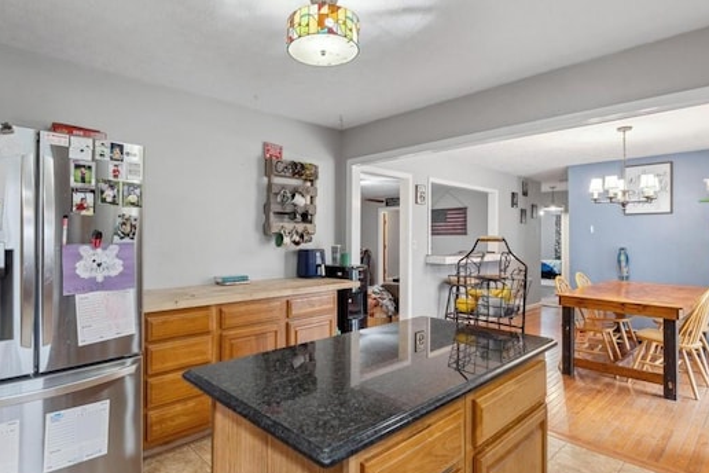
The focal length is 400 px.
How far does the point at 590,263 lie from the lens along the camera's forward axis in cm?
611

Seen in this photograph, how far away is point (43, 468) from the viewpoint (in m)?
1.67

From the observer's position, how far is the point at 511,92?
2889 mm

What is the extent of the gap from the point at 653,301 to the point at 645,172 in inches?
114

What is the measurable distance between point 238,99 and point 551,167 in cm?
518

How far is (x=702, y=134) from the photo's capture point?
4516mm

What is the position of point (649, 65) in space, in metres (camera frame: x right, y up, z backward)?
(1.65, 0.97, -2.37)

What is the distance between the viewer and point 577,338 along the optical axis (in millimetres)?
5137

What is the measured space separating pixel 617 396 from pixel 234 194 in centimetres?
358

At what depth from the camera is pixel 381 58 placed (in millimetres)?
2471

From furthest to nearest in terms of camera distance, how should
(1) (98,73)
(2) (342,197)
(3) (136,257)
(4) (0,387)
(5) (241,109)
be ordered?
(2) (342,197) > (5) (241,109) > (1) (98,73) > (3) (136,257) > (4) (0,387)

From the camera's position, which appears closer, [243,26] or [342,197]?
[243,26]

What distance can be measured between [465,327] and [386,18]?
61.2 inches

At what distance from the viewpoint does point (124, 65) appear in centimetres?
244

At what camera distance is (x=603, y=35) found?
7.40ft

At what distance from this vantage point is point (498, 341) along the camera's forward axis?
5.35ft

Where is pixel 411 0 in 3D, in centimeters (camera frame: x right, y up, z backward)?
(26, 109, -187)

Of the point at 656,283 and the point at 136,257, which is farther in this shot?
the point at 656,283

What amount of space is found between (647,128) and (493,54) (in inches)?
110

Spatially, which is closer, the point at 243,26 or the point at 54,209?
the point at 54,209

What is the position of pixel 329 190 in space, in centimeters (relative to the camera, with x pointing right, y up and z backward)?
(-27, 47, -404)

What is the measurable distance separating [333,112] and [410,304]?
2.69m

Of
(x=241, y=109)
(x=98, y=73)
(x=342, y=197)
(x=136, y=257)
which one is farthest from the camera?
(x=342, y=197)
